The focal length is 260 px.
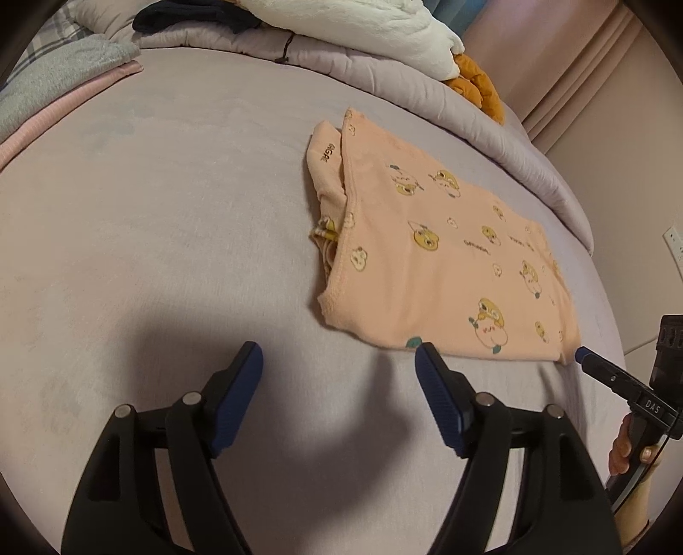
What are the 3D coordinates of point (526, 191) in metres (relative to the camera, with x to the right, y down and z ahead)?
(0.428, -0.209, 0.474)

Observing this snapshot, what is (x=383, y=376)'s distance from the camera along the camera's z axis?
0.426 ft

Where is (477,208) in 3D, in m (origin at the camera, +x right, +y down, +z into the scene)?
(0.161, -0.086, 0.274)

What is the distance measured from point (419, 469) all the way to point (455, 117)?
51.7 centimetres

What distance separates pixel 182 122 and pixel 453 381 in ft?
0.868

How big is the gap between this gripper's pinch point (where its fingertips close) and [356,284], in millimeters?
34

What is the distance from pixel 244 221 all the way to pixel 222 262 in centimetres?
3.1

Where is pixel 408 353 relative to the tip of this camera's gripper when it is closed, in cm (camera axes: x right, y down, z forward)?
(3.8, 0.6, 1.1)

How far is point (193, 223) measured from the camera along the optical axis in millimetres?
129

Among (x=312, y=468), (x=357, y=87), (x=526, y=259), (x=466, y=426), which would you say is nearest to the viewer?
(x=466, y=426)

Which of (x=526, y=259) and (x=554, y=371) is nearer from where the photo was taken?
(x=554, y=371)

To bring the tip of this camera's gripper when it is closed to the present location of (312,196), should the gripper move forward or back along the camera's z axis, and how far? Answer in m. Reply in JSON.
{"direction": "forward", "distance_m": 0.045}

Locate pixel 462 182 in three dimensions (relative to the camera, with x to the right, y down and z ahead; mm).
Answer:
(156, -127, 298)

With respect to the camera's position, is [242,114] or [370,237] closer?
[370,237]

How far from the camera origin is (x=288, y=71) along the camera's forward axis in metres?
0.305

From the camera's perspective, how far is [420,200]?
217 millimetres

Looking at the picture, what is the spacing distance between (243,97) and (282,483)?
1.074 feet

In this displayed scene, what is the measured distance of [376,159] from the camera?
0.220 m

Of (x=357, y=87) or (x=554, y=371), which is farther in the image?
(x=357, y=87)

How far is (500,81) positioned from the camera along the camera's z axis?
0.796 m

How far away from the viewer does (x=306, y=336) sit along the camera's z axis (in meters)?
0.126

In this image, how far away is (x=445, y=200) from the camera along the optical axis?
9.72 inches

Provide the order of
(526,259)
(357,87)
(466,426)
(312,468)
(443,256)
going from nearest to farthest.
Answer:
(466,426)
(312,468)
(443,256)
(526,259)
(357,87)

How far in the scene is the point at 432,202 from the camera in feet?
0.747

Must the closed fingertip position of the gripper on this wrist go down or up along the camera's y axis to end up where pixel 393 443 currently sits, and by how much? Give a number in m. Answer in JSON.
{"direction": "down", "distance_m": 0.047}

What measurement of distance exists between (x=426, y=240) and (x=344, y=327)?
0.303 ft

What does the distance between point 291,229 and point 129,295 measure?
0.329 ft
